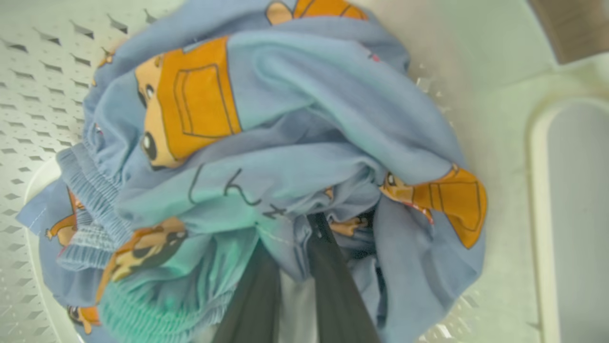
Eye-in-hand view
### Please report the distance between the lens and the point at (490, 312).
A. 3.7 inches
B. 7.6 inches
A

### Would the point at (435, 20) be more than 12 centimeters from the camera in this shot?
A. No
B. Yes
A

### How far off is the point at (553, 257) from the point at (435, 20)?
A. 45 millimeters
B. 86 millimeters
B

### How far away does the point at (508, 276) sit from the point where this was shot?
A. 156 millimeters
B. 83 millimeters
B

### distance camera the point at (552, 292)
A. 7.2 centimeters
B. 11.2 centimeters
A

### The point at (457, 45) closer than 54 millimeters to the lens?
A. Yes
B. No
B

